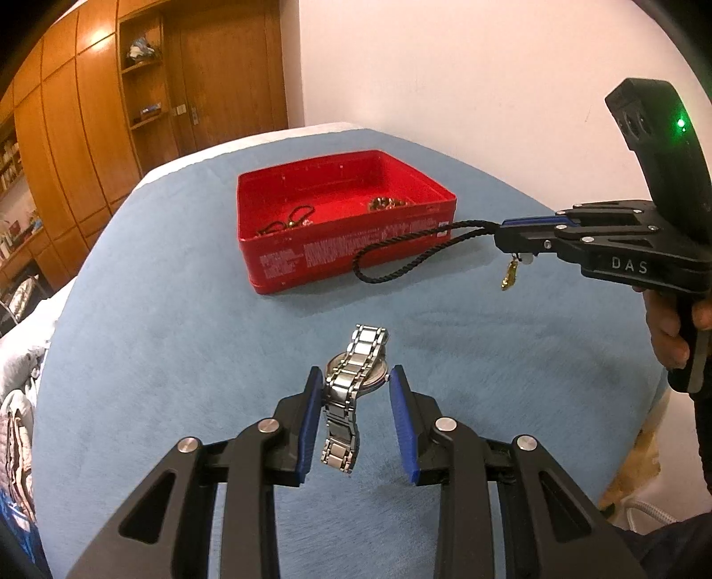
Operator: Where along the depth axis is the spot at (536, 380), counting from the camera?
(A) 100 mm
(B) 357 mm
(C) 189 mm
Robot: C
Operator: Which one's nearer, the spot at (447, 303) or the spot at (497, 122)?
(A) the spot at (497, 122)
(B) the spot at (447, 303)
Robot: B
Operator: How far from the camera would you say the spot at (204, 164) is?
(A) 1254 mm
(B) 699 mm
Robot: B
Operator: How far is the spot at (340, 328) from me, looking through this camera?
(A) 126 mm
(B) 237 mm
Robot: B
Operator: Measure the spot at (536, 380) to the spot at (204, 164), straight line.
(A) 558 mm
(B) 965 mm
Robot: B
